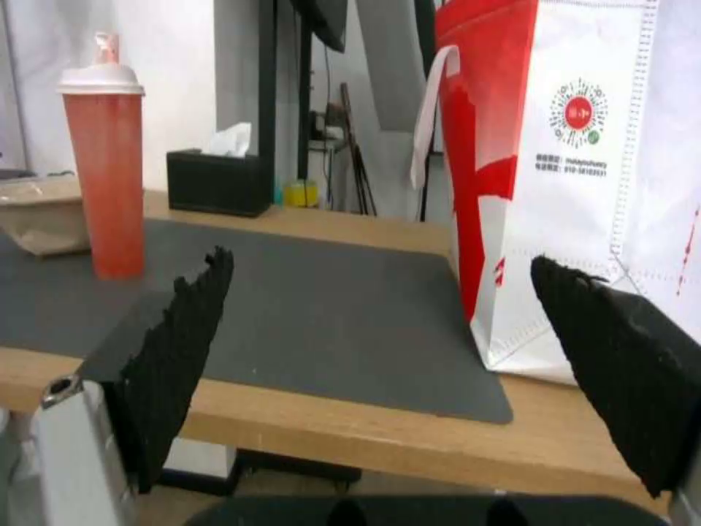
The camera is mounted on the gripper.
camera to the surface at (x=559, y=210) distance pls
Give it in cm. No need to be exact. Its depth is about 31 cm.
i need the depth for the surface at (x=677, y=39)
Give it in cm. No need to be exact. Approximately 27 cm.
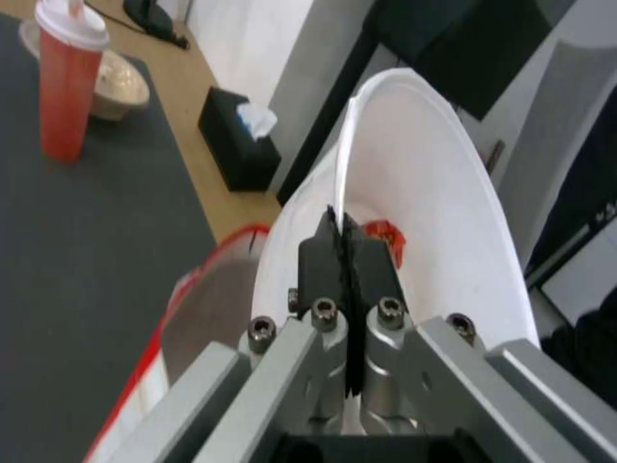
camera to the surface at (x=451, y=354) distance pls
Give it in cm. No need to be exact. Its depth is about 7 cm.
i need the depth for the surface at (x=586, y=22)
Give it in cm. No need to be exact. Approximately 195 cm.
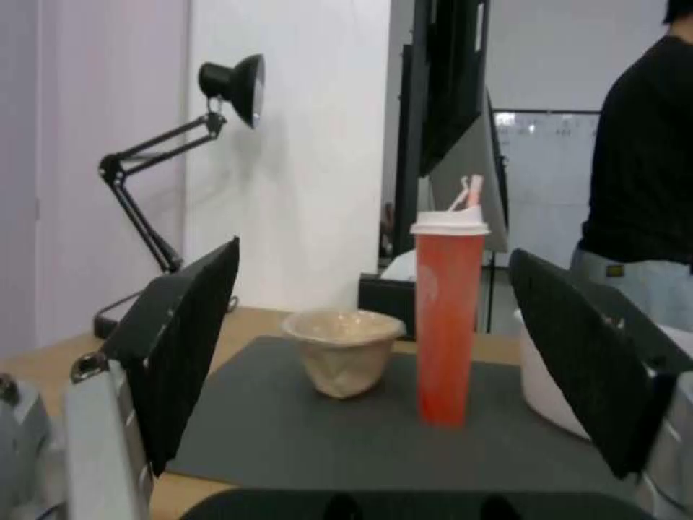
camera to the surface at (x=497, y=240) distance pls
Give it in cm. No need to be exact. Its depth is about 185 cm.
i need the depth for the surface at (x=600, y=360)
Give it in cm. No need to be exact. Approximately 9 cm.
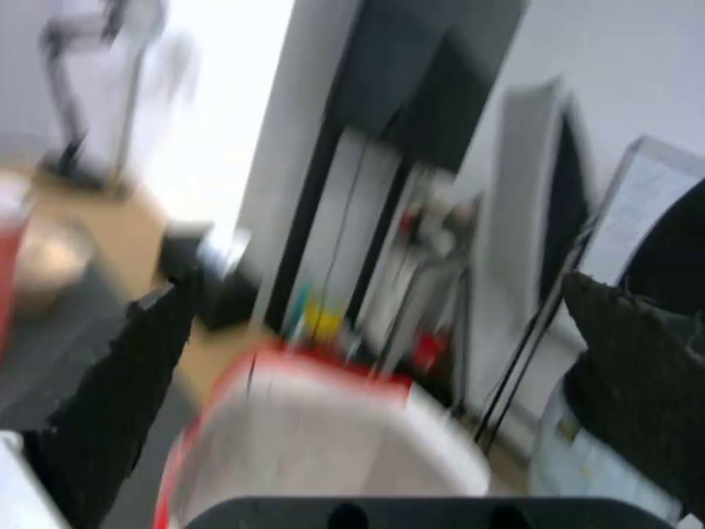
camera to the surface at (x=406, y=328) distance pls
Give it in cm. No need to be exact. Its depth is about 217 cm.
i need the depth for the surface at (x=359, y=170)
Give it in cm. No need to be exact. Approximately 114 cm.
